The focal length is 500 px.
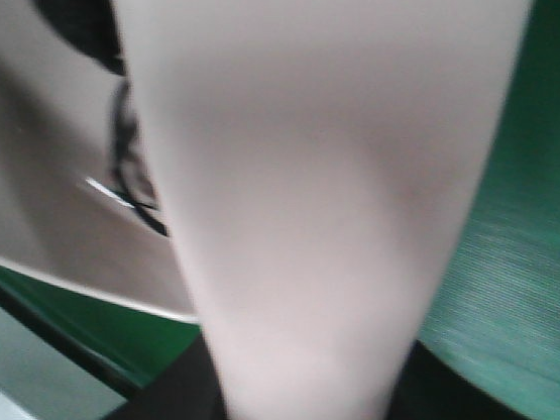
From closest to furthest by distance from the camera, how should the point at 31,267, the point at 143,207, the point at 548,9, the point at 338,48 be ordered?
the point at 338,48
the point at 548,9
the point at 31,267
the point at 143,207

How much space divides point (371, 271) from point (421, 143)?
0.064ft

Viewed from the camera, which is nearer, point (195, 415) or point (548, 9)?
point (195, 415)

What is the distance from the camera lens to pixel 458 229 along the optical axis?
18.2 cm

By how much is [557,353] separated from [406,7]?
17.2 cm

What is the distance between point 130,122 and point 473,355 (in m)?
0.163

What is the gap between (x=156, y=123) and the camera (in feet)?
0.230

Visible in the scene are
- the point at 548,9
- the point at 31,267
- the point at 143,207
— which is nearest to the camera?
the point at 548,9

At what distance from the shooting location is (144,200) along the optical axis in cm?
19.8

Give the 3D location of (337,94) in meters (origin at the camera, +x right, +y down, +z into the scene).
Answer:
(0.008, -0.015, 0.065)

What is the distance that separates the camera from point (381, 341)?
0.078 meters

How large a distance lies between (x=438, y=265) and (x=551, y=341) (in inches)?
1.92

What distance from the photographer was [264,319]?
98 mm

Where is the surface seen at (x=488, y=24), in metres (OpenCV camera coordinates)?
(0.036, -0.032, 0.084)

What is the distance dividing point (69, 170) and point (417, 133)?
0.164 metres

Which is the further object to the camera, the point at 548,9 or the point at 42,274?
the point at 42,274

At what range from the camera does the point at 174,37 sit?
65mm

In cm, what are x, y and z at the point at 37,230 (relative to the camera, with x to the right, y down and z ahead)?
(-8.4, 0.7, 17.9)

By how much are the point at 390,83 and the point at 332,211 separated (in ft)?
0.062

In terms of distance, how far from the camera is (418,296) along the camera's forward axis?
77 mm

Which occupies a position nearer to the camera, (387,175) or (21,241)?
(387,175)

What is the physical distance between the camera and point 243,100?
6.6 cm

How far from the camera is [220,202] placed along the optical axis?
70 millimetres
